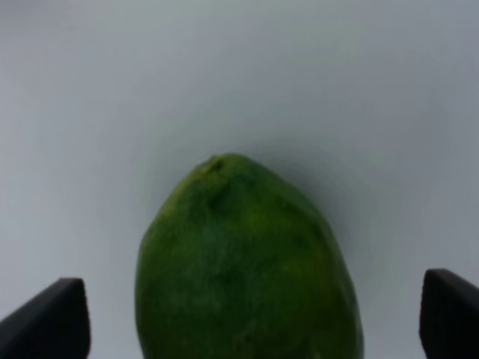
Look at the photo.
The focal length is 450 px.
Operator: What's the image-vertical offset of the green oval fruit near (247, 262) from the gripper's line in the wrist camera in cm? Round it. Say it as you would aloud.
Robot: up two centimetres
